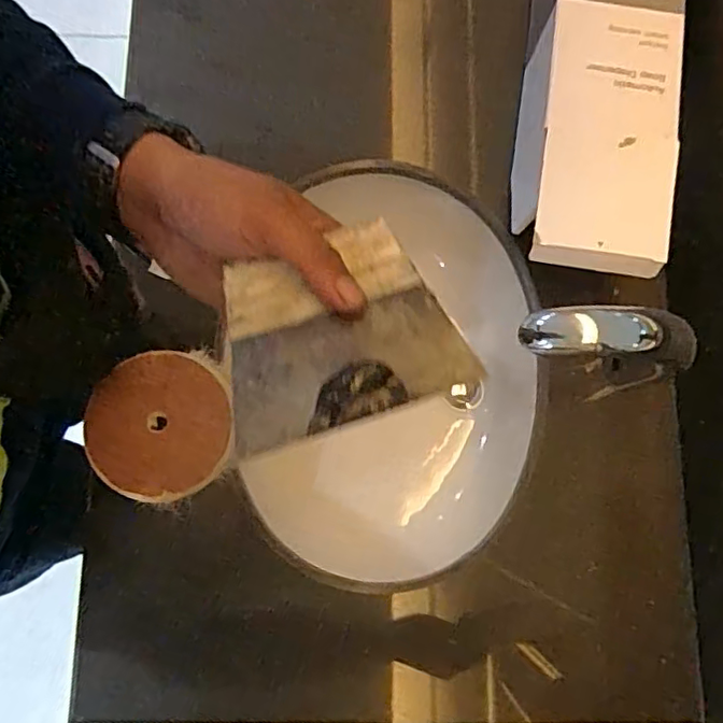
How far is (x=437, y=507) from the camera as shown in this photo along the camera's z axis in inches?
33.35

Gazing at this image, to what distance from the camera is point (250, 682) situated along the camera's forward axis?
59.4 cm

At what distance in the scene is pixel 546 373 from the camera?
67.7cm

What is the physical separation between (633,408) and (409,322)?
0.45 meters

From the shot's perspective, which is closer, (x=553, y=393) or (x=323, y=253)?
(x=323, y=253)

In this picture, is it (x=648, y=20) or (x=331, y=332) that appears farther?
(x=648, y=20)

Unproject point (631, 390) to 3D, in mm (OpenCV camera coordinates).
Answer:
(278, 29, 636)

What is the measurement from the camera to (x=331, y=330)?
0.933ft

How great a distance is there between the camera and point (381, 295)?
11.44 inches

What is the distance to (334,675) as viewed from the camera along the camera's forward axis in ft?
2.00

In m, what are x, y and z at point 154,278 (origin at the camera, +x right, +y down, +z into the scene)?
(-0.217, -0.087, 0.646)

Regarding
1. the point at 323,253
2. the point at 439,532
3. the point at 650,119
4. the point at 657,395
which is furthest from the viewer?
the point at 439,532

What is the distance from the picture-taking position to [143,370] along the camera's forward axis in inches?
22.35

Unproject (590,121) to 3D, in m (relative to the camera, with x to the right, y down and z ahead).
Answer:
(0.209, -0.220, 0.565)

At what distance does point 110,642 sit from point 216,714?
0.403 feet

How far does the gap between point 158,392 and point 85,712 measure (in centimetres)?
29.3

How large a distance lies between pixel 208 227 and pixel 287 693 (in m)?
0.48

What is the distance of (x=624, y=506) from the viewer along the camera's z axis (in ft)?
2.12

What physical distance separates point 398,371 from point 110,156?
0.19 meters

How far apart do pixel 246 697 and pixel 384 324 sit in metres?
0.47

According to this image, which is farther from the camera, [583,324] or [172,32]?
[172,32]

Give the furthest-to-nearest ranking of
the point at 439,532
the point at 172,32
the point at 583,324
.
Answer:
the point at 439,532 → the point at 172,32 → the point at 583,324

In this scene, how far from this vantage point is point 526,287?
65.9 centimetres
